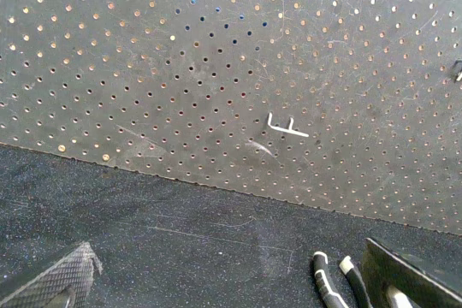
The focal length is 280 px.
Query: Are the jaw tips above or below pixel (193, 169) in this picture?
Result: below
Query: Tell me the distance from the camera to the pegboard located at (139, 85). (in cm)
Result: 31.2 cm
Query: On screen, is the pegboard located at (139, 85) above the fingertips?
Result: yes
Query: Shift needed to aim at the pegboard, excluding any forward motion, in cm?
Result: left 10.7 cm / up 0.5 cm
